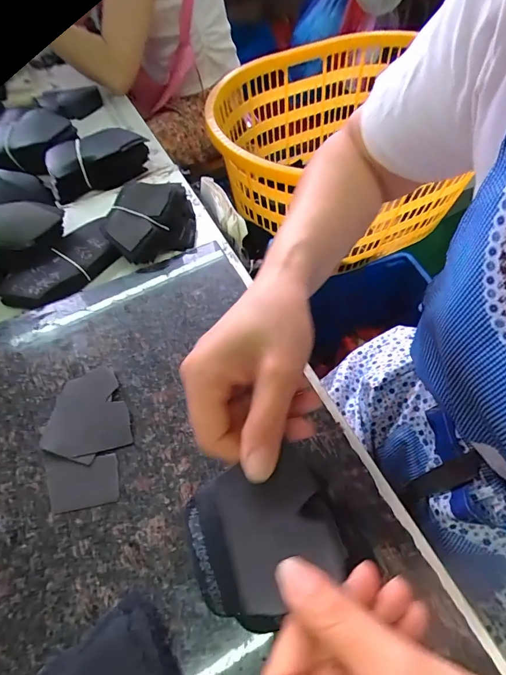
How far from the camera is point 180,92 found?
89.5 cm

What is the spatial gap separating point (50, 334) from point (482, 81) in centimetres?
40.1

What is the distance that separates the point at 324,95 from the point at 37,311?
85.5cm

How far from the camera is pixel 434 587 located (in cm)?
24.0

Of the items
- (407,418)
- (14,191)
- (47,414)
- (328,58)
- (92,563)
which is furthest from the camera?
(328,58)

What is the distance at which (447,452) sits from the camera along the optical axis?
1.154 feet

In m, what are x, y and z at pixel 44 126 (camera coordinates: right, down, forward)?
(-0.327, -0.331, 0.576)

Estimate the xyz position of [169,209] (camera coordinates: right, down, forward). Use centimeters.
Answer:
(-9.8, -14.8, 42.6)

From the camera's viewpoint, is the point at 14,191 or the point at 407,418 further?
the point at 14,191

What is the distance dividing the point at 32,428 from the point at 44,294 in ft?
0.510

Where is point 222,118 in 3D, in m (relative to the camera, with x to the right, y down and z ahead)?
(-0.062, -0.439, 0.738)

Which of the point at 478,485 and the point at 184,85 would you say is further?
the point at 184,85

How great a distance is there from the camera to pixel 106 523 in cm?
27.3

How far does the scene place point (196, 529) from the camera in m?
0.240

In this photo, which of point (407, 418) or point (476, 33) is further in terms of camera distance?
point (407, 418)

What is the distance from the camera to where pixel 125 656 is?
0.210m

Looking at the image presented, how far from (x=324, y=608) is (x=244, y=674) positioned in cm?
10.9

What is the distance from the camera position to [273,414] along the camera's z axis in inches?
7.93

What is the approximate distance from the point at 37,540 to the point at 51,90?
0.912m

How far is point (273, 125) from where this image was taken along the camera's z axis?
883 millimetres

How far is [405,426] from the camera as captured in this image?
388mm

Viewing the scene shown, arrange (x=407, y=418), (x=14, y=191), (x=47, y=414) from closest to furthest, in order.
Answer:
(x=47, y=414), (x=407, y=418), (x=14, y=191)

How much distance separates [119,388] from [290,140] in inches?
33.18
